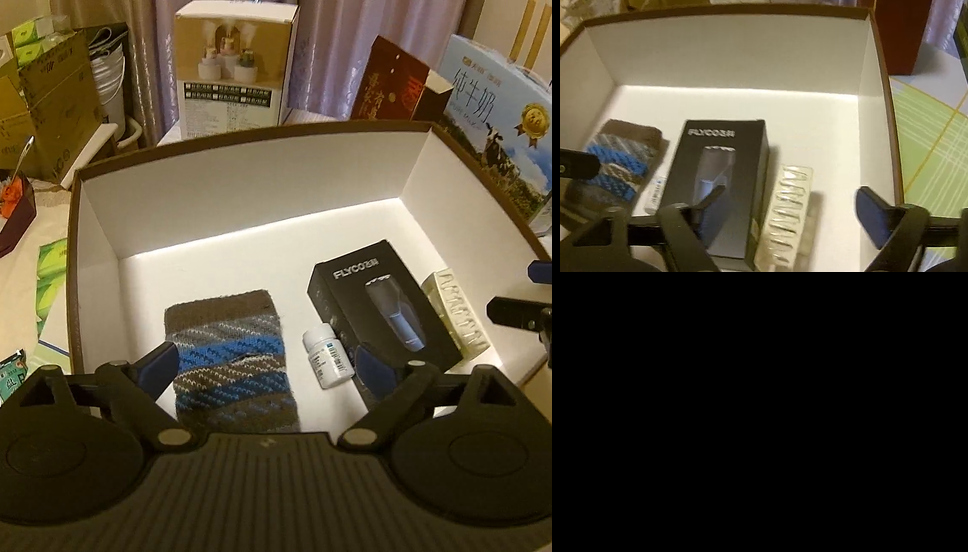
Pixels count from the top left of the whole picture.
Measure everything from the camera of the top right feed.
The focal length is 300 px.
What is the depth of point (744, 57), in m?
0.32
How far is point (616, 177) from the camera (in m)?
0.26
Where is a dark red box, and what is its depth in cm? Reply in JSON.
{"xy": [905, 16], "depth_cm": 29.9}
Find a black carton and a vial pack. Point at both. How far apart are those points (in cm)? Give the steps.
Black carton: pixel (721, 175), depth ≈ 23.5 cm
Vial pack: pixel (789, 215), depth ≈ 21.4 cm
Gap in the image plane ≈ 6.1 cm
Depth gap = 23.5 - 21.4 = 2.1 cm
Straight-line distance = sqrt(gap in the image plane^2 + depth gap^2) = sqrt(6.1^2 + 2.1^2) = 6.5 cm
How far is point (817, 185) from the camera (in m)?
0.28
